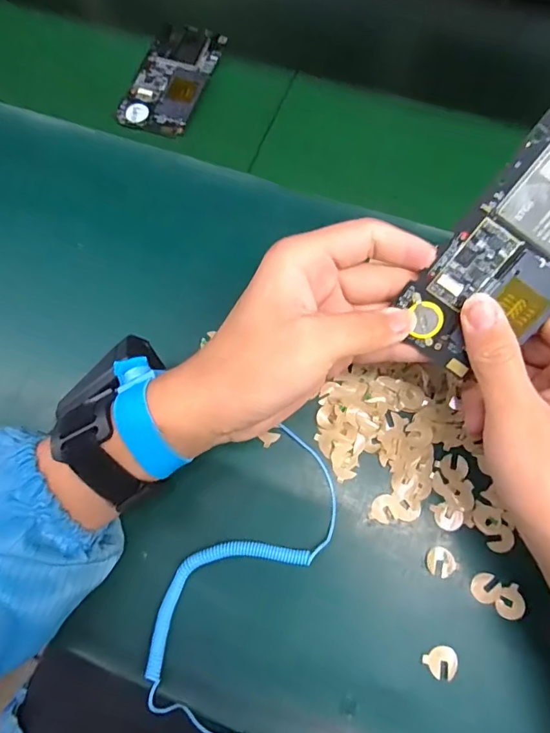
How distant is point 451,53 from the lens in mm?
845

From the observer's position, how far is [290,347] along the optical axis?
0.691 feet

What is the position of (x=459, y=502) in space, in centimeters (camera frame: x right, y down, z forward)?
(12.0, 8.8, 29.8)

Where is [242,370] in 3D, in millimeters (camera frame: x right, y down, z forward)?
(-15, 2, 217)

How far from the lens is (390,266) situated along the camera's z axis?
0.248m

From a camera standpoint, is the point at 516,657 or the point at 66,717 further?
the point at 66,717

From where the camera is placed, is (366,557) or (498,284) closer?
(498,284)

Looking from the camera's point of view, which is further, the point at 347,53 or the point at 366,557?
the point at 347,53

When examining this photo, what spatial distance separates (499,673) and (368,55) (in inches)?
38.07

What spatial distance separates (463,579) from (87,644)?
0.235 m

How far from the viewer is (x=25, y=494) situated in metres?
0.234

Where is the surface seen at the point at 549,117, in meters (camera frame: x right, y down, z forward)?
(0.126, -0.115, 0.211)

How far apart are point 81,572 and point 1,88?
638mm

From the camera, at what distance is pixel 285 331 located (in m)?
0.212

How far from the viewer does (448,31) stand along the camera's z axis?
824mm

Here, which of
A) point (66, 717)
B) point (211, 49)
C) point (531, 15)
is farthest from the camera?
point (531, 15)

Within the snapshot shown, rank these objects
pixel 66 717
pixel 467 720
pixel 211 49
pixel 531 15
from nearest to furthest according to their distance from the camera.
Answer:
pixel 467 720
pixel 66 717
pixel 211 49
pixel 531 15

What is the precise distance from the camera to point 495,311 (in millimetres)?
229

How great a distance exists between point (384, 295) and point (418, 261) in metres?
0.025

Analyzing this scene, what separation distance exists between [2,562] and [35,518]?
0.086 ft

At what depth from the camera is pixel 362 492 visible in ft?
0.995

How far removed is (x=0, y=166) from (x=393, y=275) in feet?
1.153

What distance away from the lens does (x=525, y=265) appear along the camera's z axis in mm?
231
